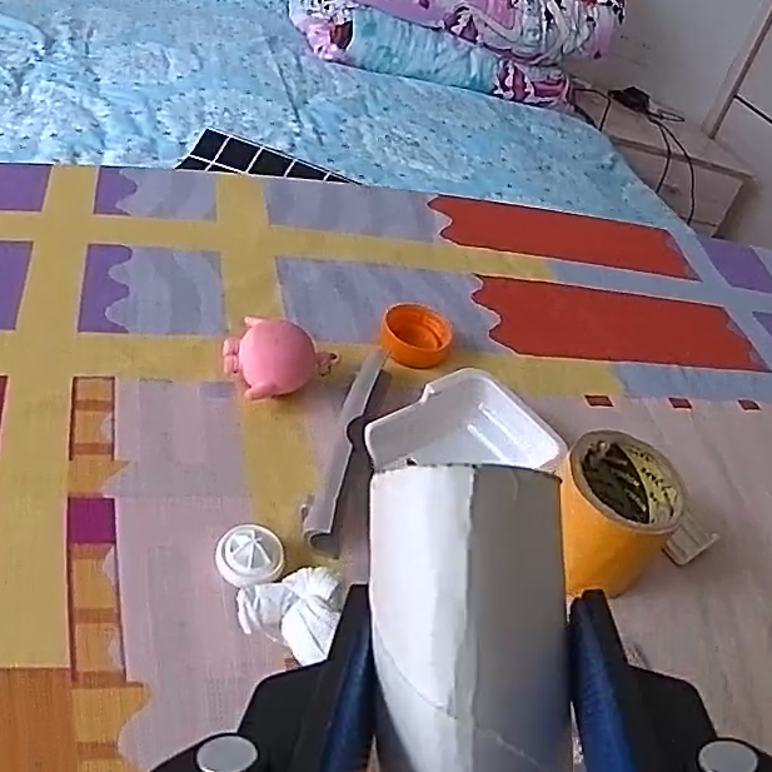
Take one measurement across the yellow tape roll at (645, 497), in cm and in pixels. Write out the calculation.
Actual size ≈ 5.6 cm
Opposite edges: (619, 433), (626, 588)
Size in pixels = √((626 − 619)² + (588 − 433)²) = 155 px
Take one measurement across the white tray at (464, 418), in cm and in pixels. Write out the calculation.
Actual size ≈ 6.1 cm
Opposite edges: (376, 419), (538, 417)
Size in pixels = √((538 − 376)² + (419 − 417)²) = 162 px
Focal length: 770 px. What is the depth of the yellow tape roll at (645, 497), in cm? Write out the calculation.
Depth = focal length × actual size / size in pixels = 770 × 5.6 / 155 = 27.8 cm
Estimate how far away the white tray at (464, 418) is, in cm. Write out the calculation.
Depth = focal length × actual size / size in pixels = 770 × 6.1 / 162 = 29.0 cm
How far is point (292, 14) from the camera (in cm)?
150.9
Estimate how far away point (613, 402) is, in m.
0.360
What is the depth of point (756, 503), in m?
0.342
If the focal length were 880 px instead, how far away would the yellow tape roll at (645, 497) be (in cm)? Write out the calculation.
Depth = focal length × actual size / size in pixels = 880 × 5.6 / 155 = 31.8 cm
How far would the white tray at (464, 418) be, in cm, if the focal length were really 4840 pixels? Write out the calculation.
Depth = focal length × actual size / size in pixels = 4840 × 6.1 / 162 = 182.2 cm
